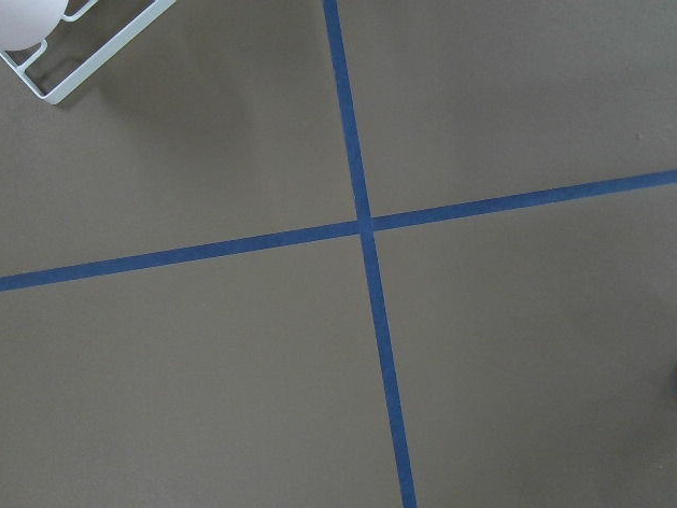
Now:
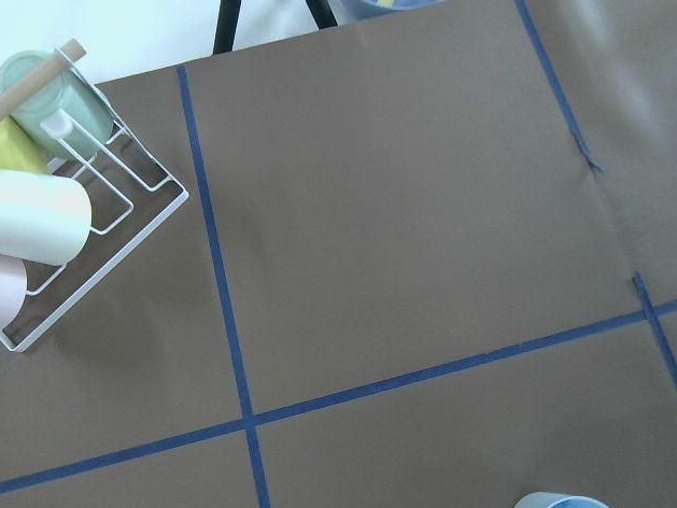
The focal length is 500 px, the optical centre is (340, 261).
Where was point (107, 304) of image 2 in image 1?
[173, 48]
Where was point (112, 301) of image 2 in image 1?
[181, 46]
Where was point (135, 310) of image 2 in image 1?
[213, 62]
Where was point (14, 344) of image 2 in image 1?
[43, 93]
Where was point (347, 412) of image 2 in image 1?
[490, 225]
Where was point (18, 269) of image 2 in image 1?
out of view
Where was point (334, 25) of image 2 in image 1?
out of view
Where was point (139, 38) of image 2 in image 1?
out of view
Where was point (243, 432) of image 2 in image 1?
[358, 237]
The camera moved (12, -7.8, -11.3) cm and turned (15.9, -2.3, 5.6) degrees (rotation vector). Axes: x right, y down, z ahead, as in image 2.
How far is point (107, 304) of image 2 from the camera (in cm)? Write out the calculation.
Same point in image 1: (173, 48)
Lens distortion: small
Corrected for the turn = (173, 48) rotated by (-15.9, 2.3, -5.6) degrees = (194, 214)
Disparity in y = 214 − 304 = -90 px
Pixels from centre = 214 − 261 = -47 px
Depth = (focal length × move down − pixels from centre × move ahead) / disparity = (500 × (-7.8) − (-47) × (-11.3)) / (-90) = (-3900 − 531.1) / (-90) = -4431.1 / (-90) = 49.2 cm
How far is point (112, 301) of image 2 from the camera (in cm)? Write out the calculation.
Same point in image 1: (181, 46)
Lens distortion: small
Corrected for the turn = (181, 46) rotated by (-15.9, 2.3, -5.6) degrees = (201, 212)
Disparity in x = 201 − 112 = 89 px
Pixels from centre = 201 − 340 = -139 px
Depth = (focal length × move right − pixels from centre × move ahead) / disparity = (500 × 12 − (-139) × (-11.3)) / 89 = (6000 − 1570.7) / 89 = 4429.3 / 89 = 49.8 cm
